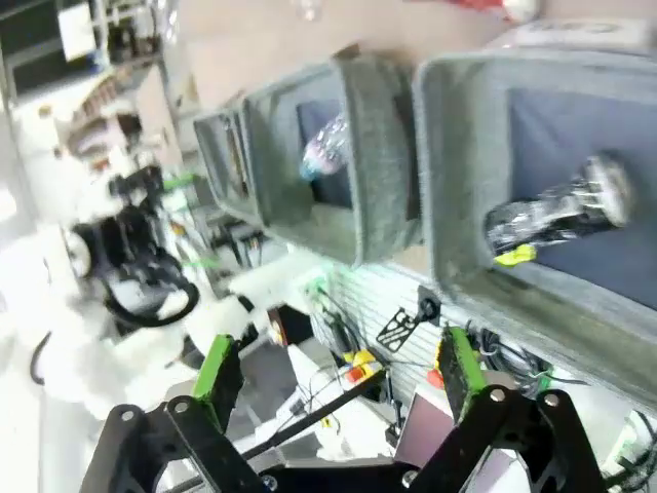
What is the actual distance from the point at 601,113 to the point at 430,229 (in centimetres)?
17.6

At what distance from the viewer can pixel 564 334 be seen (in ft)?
0.877

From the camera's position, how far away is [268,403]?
415.0 cm

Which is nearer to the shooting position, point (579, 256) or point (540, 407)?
point (540, 407)

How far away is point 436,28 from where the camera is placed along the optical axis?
1.002 ft

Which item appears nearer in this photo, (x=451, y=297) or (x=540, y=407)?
(x=540, y=407)

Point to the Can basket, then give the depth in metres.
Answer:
[452,204], 0.327 metres

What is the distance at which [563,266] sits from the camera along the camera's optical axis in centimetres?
29.4

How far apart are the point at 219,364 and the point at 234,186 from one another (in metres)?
0.823

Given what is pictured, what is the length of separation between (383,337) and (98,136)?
483.6cm

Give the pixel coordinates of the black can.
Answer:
(553, 215)

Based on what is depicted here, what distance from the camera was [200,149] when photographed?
2.762 feet

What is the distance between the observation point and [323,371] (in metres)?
1.074

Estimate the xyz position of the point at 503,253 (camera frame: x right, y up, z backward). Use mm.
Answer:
(147, 1, -292)

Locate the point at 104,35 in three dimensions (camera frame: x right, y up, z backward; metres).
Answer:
(-2.962, 2.878, -3.688)

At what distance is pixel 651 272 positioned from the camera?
218mm

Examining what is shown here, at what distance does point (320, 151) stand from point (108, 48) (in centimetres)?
509.5

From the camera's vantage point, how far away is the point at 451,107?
28.8cm

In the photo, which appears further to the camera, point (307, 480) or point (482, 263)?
point (482, 263)
